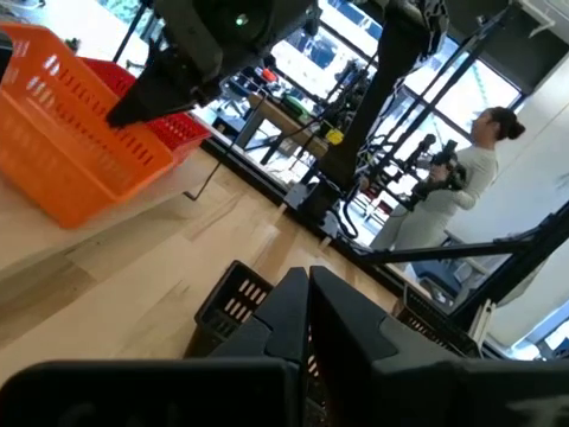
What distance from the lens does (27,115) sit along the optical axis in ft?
0.815

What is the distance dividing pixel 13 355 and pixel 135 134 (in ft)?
0.713

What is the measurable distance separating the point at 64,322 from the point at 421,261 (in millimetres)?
653

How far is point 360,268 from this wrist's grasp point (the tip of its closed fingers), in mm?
670

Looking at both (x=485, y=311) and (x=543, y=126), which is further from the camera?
(x=543, y=126)

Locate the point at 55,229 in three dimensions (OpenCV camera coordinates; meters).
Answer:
(-0.164, 0.011, 0.266)

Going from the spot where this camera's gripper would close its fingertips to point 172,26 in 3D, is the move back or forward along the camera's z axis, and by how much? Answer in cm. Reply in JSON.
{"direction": "forward", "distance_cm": 14.6}

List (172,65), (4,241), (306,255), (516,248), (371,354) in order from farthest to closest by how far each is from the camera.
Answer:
(516,248), (306,255), (172,65), (4,241), (371,354)

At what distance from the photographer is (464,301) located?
2.554ft

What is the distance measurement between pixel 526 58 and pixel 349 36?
5.607ft

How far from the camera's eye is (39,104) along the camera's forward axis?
1.134 feet

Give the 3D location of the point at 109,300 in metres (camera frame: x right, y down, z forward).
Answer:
(-0.143, 0.071, 0.306)

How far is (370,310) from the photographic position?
3.03 inches

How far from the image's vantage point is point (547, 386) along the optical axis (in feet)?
0.118

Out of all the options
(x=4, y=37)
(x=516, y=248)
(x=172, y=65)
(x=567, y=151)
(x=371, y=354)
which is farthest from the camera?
(x=567, y=151)

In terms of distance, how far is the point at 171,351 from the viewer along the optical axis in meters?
0.304

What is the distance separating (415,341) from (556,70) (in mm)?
4285

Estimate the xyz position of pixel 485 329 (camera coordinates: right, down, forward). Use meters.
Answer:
(0.385, 0.222, 0.743)

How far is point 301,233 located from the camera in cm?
71.6

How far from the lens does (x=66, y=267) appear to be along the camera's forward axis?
30.5cm

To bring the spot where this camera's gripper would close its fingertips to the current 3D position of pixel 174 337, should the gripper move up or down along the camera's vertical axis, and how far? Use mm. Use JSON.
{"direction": "down", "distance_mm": 84}

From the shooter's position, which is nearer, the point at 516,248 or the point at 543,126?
the point at 516,248

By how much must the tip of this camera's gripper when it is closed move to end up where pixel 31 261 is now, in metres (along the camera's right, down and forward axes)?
(-0.167, 0.010, 0.126)

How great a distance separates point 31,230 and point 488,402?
0.938 ft

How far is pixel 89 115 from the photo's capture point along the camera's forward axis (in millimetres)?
356

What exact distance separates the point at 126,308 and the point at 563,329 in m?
4.367

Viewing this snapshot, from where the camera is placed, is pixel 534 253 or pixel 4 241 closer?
pixel 4 241
